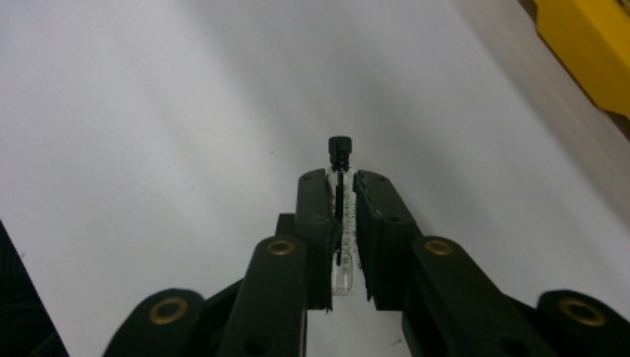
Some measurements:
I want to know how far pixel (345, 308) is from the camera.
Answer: 14.2cm
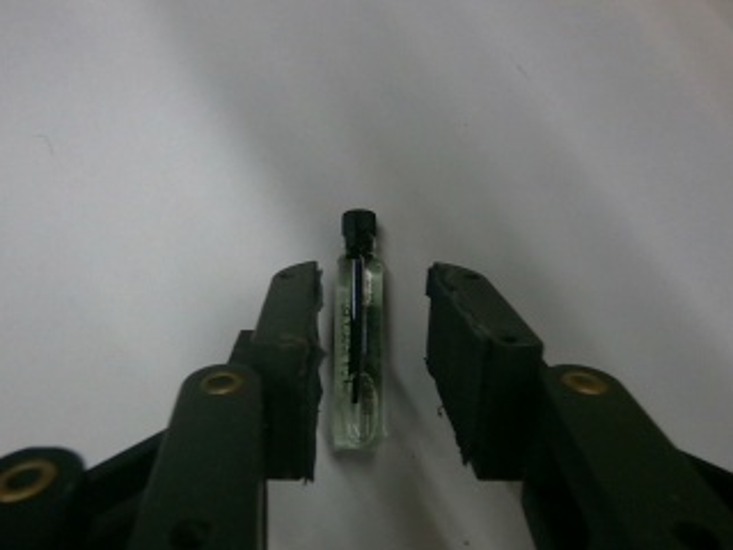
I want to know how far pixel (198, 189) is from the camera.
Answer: 12.1cm
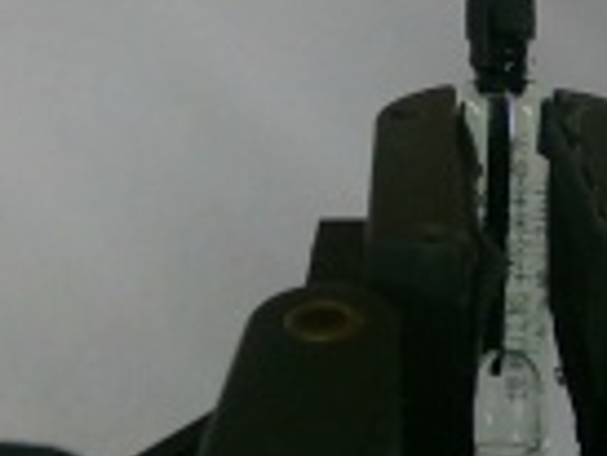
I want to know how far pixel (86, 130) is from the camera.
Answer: 18.4cm
